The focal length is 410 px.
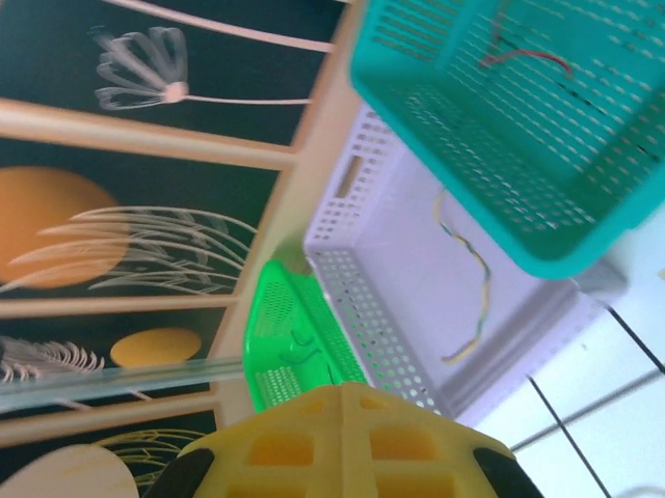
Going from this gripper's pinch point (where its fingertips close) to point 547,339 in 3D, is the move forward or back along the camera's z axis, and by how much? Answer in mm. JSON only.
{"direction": "forward", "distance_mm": 192}

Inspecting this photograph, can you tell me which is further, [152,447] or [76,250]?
[152,447]

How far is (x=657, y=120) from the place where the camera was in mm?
300

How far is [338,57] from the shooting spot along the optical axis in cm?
50.1

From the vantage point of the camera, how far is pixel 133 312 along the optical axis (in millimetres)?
746

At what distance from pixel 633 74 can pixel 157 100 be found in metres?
0.461

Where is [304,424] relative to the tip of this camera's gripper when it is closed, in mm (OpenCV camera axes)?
(-7, -4, -21)

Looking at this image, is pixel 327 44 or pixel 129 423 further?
pixel 129 423

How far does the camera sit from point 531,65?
384 millimetres

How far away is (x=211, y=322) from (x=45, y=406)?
1.174 feet

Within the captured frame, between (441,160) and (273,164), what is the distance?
1.017 ft

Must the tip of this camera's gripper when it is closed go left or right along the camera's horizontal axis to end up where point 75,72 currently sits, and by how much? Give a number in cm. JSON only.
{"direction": "left", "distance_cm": 26.7}

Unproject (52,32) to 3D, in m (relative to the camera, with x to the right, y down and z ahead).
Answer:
(-0.266, -0.210, 0.387)

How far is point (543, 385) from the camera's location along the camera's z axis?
37.3cm

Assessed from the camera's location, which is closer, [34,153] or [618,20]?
[618,20]

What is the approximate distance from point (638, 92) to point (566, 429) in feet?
0.921

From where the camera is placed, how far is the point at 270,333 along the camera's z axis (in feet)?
2.582

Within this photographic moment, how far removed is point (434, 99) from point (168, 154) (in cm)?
33.4

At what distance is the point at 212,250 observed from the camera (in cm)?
69.1

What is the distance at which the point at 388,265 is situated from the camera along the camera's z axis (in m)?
0.563

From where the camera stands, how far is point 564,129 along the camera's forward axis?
0.357m

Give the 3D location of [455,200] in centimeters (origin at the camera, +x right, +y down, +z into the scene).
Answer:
(13.9, -5.9, 46.1)

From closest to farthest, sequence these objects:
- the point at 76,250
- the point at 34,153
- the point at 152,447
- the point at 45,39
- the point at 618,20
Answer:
the point at 618,20, the point at 45,39, the point at 34,153, the point at 76,250, the point at 152,447

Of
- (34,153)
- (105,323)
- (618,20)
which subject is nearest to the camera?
(618,20)

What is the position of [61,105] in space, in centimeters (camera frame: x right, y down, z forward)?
(-29.2, -16.0, 43.8)

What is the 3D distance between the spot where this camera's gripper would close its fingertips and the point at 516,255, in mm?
227

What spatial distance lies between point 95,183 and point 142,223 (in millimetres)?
94
